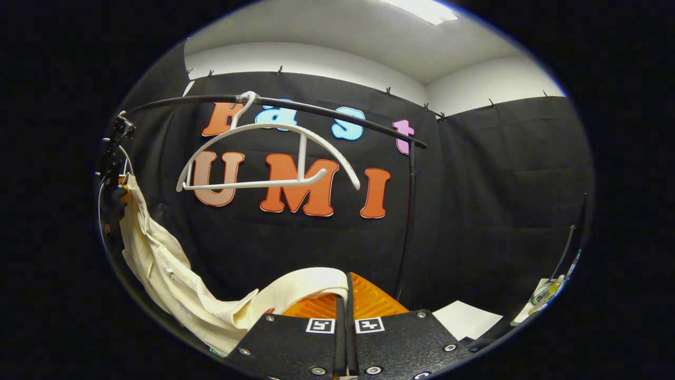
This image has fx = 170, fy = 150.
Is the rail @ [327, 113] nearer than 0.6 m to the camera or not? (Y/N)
Y

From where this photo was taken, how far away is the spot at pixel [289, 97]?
0.851 m

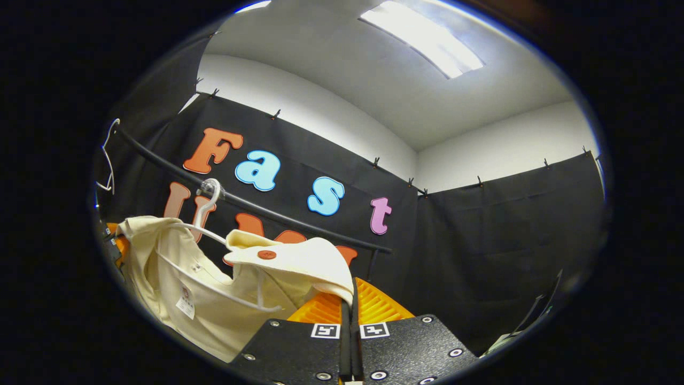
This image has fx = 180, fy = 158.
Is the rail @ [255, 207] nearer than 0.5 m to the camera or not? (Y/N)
Y

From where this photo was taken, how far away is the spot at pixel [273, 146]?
0.937 m

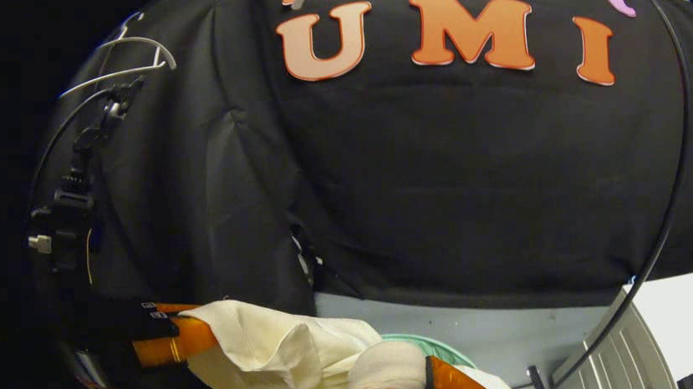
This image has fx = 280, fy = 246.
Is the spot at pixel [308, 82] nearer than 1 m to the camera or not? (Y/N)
Y

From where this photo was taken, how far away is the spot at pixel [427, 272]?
1.052 m

